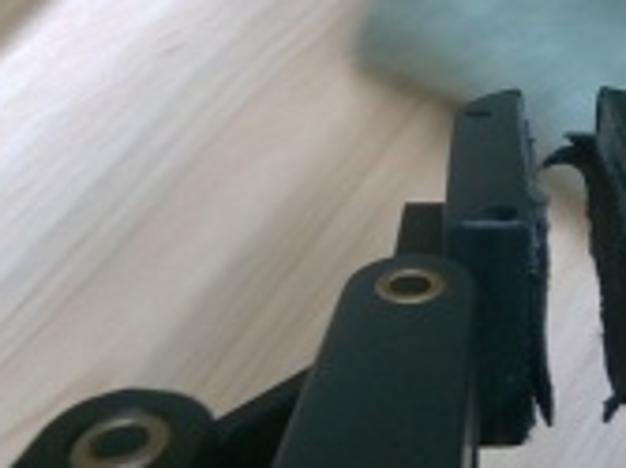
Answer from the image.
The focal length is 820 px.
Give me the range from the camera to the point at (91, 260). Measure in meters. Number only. 0.147
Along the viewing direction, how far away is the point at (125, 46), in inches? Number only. 6.1
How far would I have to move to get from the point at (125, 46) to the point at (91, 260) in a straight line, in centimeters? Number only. 3.9
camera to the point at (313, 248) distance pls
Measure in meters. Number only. 0.148
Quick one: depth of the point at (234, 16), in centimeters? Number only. 15.8
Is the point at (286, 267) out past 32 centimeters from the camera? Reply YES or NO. NO
